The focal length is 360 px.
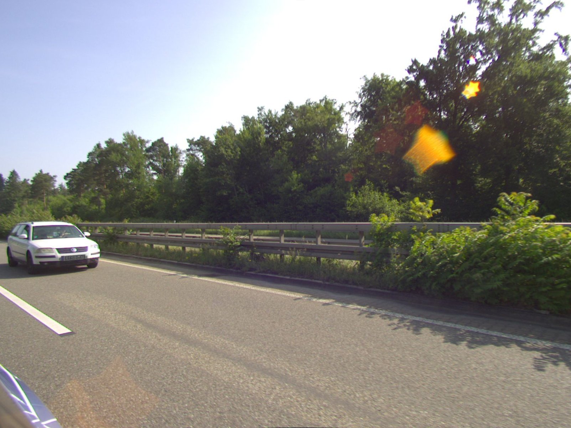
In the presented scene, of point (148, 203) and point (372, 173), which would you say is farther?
point (148, 203)

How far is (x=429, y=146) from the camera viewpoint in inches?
1050

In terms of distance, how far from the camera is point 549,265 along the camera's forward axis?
4.78 meters

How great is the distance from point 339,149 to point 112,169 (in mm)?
51958

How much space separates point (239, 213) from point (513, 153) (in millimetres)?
34147

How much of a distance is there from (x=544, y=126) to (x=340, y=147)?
24.3 meters

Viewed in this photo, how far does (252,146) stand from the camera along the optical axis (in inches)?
2011

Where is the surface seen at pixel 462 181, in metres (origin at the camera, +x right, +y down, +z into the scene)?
(15.76, -2.82, 31.01)

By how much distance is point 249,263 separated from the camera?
9562 millimetres

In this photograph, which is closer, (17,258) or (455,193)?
(17,258)

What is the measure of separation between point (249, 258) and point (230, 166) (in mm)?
40073

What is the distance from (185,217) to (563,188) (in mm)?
57534

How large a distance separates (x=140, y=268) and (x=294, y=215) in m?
31.9

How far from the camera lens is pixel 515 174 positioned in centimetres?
2565

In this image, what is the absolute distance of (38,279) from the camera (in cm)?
959

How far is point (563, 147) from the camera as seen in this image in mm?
27610

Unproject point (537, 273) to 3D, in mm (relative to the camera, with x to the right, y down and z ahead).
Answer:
(3746, 856, 5112)

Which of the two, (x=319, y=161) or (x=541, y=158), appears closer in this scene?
(x=541, y=158)

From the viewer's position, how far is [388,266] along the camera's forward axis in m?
7.07

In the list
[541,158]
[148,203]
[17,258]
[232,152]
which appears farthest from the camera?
[148,203]

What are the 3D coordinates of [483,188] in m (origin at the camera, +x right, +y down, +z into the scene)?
(18.79, -2.40, 32.89)

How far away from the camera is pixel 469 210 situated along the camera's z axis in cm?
3012

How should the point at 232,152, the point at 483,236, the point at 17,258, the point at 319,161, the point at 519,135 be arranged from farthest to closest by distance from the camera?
the point at 319,161
the point at 232,152
the point at 519,135
the point at 17,258
the point at 483,236
